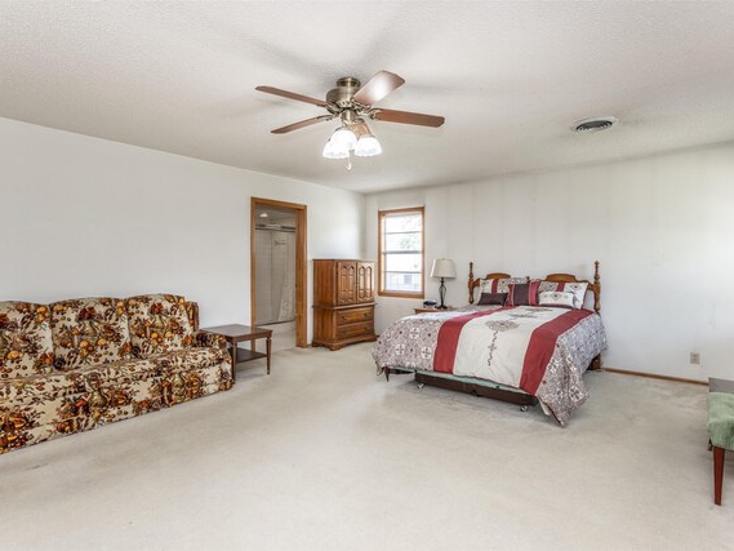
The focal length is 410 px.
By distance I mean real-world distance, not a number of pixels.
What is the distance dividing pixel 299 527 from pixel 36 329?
2829 millimetres

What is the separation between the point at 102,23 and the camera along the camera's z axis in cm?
205

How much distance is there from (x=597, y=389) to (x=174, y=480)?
3.96 m

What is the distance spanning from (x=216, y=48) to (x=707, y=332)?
208 inches

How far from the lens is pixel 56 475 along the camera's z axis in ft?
7.94

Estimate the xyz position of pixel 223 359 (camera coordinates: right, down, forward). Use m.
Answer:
(-1.45, 0.85, 4.09)

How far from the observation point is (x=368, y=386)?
4.26 metres

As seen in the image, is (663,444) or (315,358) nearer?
(663,444)

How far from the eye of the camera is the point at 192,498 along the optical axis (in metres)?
2.20

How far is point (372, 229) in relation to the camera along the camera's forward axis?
7.13 meters

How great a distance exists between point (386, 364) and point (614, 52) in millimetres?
3108

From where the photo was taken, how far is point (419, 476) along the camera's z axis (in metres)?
2.46

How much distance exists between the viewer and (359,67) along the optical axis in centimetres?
253

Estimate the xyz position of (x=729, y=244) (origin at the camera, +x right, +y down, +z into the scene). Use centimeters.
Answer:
(370, -32, 431)

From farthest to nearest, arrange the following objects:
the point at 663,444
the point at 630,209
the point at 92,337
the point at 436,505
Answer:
the point at 630,209 → the point at 92,337 → the point at 663,444 → the point at 436,505

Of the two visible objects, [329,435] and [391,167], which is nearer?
[329,435]

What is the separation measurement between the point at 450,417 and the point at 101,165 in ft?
13.2

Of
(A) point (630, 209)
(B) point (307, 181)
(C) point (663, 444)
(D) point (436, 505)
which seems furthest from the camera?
(B) point (307, 181)

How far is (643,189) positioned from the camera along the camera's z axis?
4.77 metres

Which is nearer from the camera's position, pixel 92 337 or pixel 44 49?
pixel 44 49

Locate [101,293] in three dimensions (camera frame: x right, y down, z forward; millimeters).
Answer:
(-2622, 179, 3960)

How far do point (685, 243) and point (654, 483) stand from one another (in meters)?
3.17

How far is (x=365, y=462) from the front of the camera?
103 inches
